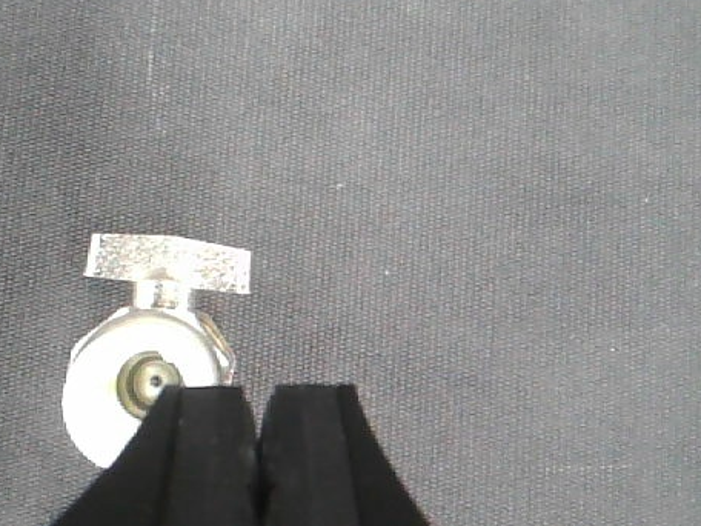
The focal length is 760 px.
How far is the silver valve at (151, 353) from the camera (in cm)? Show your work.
Actual size ≈ 3.9 cm
Endpoints: (80, 341), (233, 368)
Apparent size = sqrt((233 - 80)^2 + (368 - 341)^2) = 155 px
Distance from the camera = focal length * actual size / apparent size = 760 * 3.9 / 155 = 19.1 cm
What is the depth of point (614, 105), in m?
0.28
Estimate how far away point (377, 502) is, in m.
0.08
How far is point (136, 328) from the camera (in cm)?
19.0
